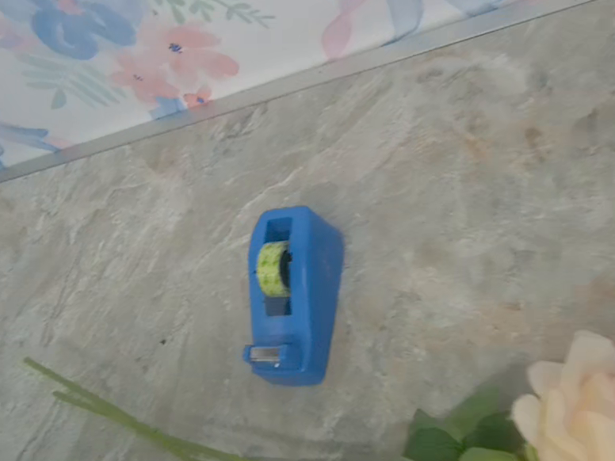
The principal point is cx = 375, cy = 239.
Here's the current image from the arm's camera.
Query: Suppose the camera sits at the origin with axes x right, y down, z forward. Where, in centimeters, is the blue dispenser?
Result: (-4.3, 5.4, 38.2)
Query: quick one: x, y, z of the tape from the camera in centimeters? axes x right, y down, z forward.
Result: (-5.4, 0.7, 37.7)
Query: What are the coordinates, in centimeters, of the bouquet in a camera-centered frame with axes x right, y down, z forward?
Result: (9.9, 8.1, 21.7)
